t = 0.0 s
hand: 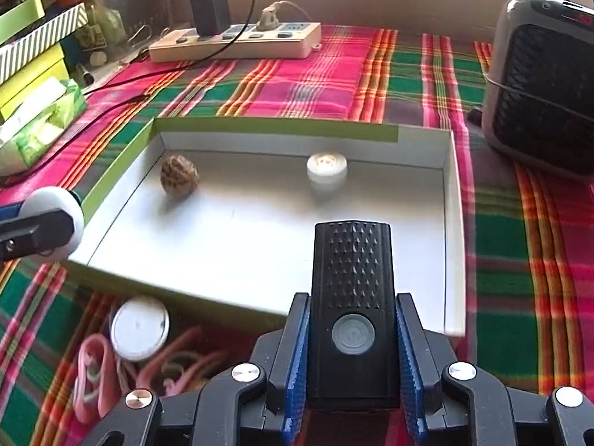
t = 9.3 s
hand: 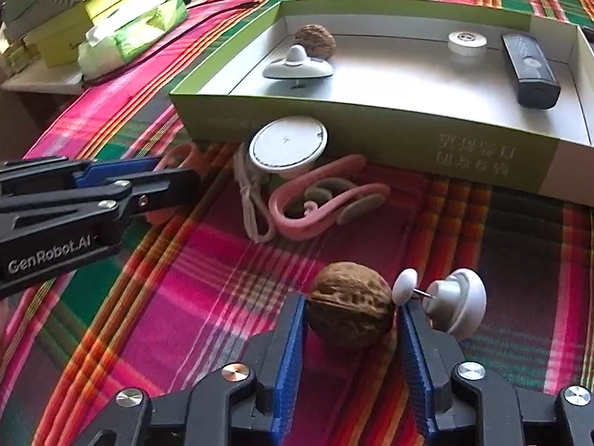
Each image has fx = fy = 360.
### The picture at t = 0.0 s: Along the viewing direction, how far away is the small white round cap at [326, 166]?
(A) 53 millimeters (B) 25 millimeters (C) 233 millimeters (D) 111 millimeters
C

